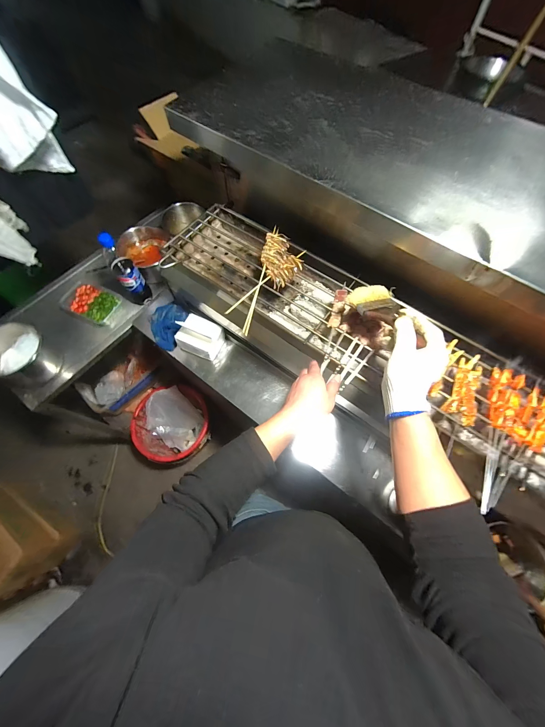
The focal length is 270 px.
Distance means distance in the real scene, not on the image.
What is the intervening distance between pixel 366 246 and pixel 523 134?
0.324 meters

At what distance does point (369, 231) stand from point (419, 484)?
0.574 metres

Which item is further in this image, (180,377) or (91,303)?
(180,377)

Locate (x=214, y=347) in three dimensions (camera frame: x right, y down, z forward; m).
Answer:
(-0.160, -0.045, 0.746)

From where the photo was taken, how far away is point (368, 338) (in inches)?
21.10

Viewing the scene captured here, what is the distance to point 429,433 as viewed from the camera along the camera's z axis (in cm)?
36.5

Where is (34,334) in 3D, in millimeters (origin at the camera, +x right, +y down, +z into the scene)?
(-663, -80, 755)

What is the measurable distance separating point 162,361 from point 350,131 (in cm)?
109.5

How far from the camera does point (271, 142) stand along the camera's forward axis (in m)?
0.508

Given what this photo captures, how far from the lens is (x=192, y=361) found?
770 mm

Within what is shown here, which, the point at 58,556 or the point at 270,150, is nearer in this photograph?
the point at 270,150

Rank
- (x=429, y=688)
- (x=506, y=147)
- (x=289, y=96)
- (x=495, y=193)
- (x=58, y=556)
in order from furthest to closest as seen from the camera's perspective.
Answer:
(x=58, y=556) → (x=289, y=96) → (x=506, y=147) → (x=495, y=193) → (x=429, y=688)

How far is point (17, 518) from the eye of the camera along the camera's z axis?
105.2 centimetres

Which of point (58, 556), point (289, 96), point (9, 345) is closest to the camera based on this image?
point (289, 96)

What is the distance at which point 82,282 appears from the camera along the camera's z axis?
33.90 inches

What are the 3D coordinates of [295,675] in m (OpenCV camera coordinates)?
(0.016, 0.214, 0.186)

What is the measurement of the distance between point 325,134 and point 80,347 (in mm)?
853

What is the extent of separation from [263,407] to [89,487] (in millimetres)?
1204

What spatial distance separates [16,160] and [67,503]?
1383 mm

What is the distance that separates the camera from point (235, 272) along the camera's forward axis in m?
0.730

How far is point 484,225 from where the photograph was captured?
421 mm

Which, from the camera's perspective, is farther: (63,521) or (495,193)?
(63,521)

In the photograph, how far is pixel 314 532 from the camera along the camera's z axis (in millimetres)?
387
